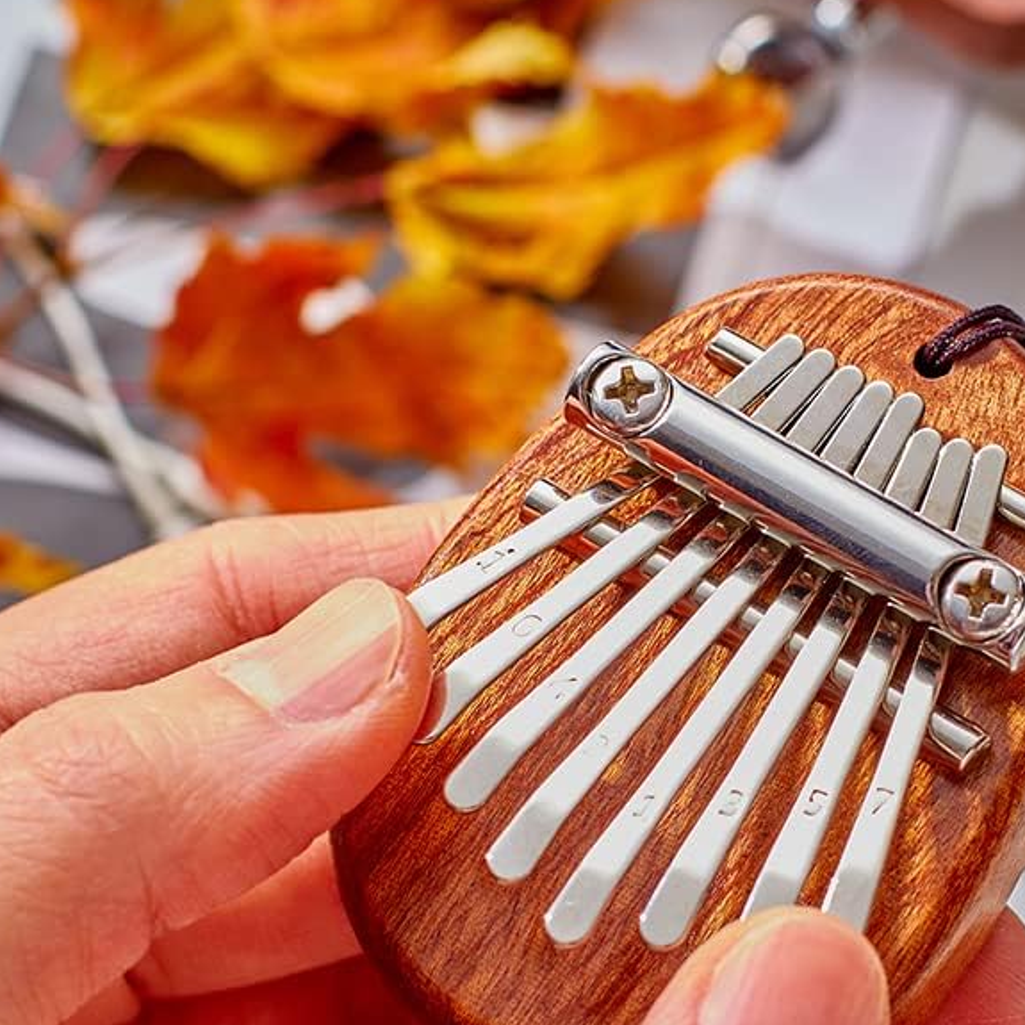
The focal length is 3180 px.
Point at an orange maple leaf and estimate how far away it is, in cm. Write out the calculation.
Position in the image: (346, 369)
Edges: (157, 366), (560, 373)
Apparent span = √((560 − 157)² + (373 − 366)²) = 403 px
Real span ≈ 4.7 cm
Depth = focal length × real span ÷ apparent span = 3180 × 4.7 ÷ 403 = 37.1 cm
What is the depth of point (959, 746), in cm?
28.4
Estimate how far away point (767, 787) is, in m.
0.287
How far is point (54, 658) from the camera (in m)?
0.316
